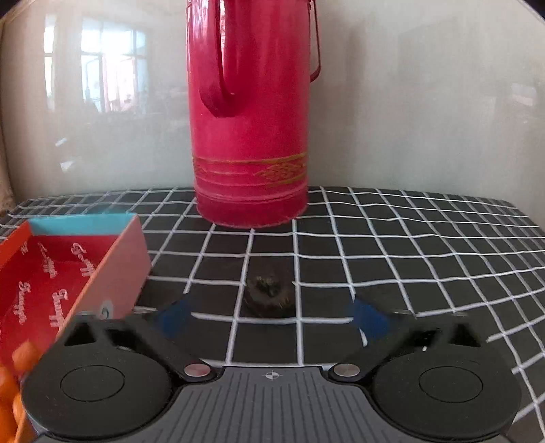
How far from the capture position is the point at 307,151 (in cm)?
28.4

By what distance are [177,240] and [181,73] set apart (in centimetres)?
26.0

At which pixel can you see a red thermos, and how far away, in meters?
(250, 136), 0.231 meters

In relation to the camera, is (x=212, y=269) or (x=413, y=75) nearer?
(x=212, y=269)

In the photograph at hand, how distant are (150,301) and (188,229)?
112mm

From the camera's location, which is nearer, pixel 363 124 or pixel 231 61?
pixel 231 61

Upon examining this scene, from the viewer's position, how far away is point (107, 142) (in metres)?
0.366

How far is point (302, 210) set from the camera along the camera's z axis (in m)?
0.306

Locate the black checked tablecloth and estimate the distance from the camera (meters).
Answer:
(408,258), 0.227 meters

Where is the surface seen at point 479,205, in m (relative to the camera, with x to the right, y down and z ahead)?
(0.378, -0.052, 0.340)

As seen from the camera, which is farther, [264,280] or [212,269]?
[212,269]

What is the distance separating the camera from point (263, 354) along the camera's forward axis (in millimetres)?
149

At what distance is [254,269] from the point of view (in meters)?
0.220

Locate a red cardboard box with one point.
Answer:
(51, 272)

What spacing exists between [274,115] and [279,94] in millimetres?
22

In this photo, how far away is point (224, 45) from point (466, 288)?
312mm

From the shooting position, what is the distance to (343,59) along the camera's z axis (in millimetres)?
297

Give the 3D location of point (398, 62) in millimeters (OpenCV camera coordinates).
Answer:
(199, -266, 289)

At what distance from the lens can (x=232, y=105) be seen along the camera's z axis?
0.687 feet

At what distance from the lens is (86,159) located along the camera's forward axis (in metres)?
0.380
